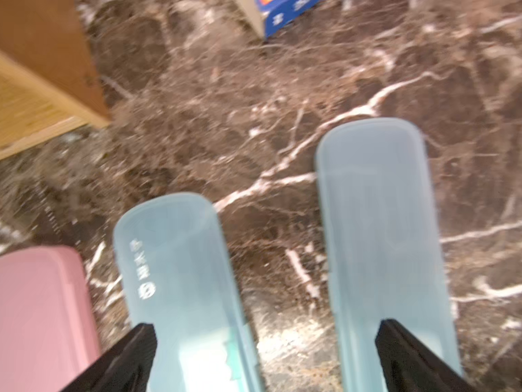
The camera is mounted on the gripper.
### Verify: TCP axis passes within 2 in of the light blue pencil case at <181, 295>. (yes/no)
no

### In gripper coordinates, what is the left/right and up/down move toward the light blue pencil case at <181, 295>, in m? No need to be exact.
0.07 left; 0.05 down

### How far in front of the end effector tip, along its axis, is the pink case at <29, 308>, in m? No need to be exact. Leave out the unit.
0.05

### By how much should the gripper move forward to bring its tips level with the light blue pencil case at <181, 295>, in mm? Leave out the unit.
66

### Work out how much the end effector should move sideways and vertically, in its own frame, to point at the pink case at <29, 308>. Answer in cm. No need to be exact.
17 left; 4 down

